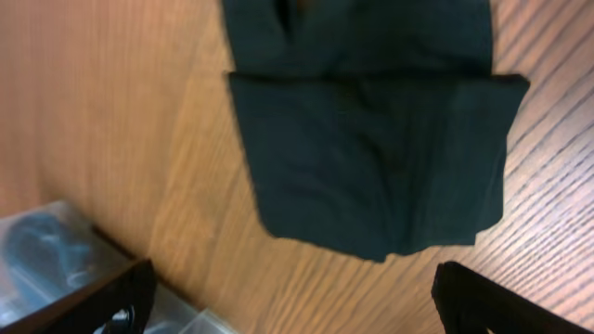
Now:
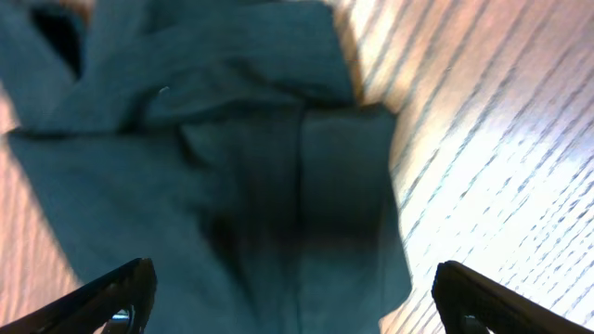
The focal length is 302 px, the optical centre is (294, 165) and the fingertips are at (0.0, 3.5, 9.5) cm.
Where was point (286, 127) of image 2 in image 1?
[444, 87]
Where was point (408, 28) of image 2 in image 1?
[544, 19]
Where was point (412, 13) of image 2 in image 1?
[549, 9]
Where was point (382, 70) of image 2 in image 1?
[515, 49]
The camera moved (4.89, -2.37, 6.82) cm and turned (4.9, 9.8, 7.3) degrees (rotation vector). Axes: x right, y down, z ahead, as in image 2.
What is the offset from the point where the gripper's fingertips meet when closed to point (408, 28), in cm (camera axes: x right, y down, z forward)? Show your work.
Same point in image 1: (544, 19)
Lens distortion: small
Corrected for the turn = (544, 19) rotated by (-4.9, -9.8, -7.3) degrees = (445, 40)
Shift in x = 445 − 408 = 37 px
Pixels from centre = 445 − 294 = 151 px
Depth = (focal length × move right − pixels from centre × move ahead) ÷ shift = (302 × 4.89 − 151 × 6.82) ÷ 37 = (1476.78 − 1029.82) ÷ 37 = 446.96 ÷ 37 = 12.1 cm
Right of the camera = (x − centre x) × depth ÷ focal length = (408 − 294) × 12.1 ÷ 302 = 4.6 cm
Down from the camera = (y − centre y) × depth ÷ focal length = (28 − 165) × 12.1 ÷ 302 = -5.5 cm
Offset = (right, down, depth) − fingertips = (4.6, -5.5, 12.1) − (0.0, 3.5, 9.5) = (4.6, -9.0, 2.6) cm
Would the fingertips close on that exact spot? no
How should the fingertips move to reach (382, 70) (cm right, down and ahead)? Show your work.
Same point in image 1: (515, 49)
Lens distortion: small
Corrected for the turn = (515, 49) rotated by (-4.9, -9.8, -7.3) degrees = (427, 67)
Shift in x = 427 − 382 = 45 px
Pixels from centre = 427 − 294 = 133 px
Depth = (focal length × move right − pixels from centre × move ahead) ÷ shift = (302 × 4.89 − 133 × 6.82) ÷ 45 = (1476.78 − 907.06) ÷ 45 = 569.72 ÷ 45 = 12.7 cm
Right of the camera = (x − centre x) × depth ÷ focal length = (382 − 294) × 12.7 ÷ 302 = 3.7 cm
Down from the camera = (y − centre y) × depth ÷ focal length = (70 − 165) × 12.7 ÷ 302 = -4.0 cm
Offset = (right, down, depth) − fingertips = (3.7, -4.0, 12.7) − (0.0, 3.5, 9.5) = (3.7, -7.5, 3.2) cm
Would the fingertips close on that exact spot? no
